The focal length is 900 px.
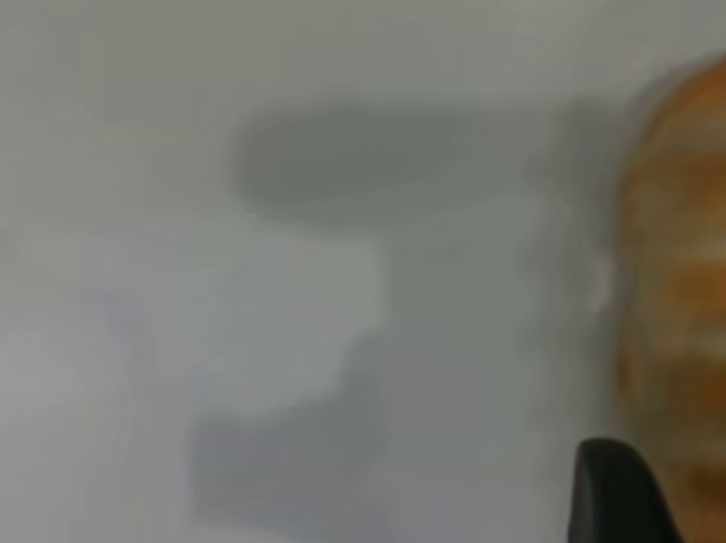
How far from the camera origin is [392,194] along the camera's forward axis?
0.22 m

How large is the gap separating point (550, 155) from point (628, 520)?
12.8 cm

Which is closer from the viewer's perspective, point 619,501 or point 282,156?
point 619,501

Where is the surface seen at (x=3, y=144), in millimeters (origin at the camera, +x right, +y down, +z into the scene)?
(-85, -30, 220)

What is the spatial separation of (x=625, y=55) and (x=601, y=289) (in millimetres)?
55

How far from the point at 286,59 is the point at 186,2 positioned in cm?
2.7

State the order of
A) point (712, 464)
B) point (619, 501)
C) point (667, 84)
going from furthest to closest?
point (667, 84), point (712, 464), point (619, 501)

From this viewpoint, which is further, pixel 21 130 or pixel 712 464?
pixel 21 130

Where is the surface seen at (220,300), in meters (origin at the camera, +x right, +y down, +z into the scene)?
(-0.034, 0.007, 0.218)

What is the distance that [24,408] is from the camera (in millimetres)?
222

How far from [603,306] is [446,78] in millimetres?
66

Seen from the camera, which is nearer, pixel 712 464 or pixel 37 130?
pixel 712 464

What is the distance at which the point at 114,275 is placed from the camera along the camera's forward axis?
22.0cm

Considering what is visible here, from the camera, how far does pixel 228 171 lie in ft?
0.71

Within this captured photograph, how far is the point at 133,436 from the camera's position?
8.67 inches

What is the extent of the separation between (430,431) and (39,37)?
13.2cm

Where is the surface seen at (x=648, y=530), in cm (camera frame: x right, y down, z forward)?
(3.1, 2.8, 9.7)

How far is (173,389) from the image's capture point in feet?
0.72

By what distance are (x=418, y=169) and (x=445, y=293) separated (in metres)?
0.03

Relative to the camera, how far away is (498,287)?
215 mm

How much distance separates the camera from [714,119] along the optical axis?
0.18 m

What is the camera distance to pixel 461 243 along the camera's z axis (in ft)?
0.70

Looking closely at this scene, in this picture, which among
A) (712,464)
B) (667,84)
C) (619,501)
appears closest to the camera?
(619,501)
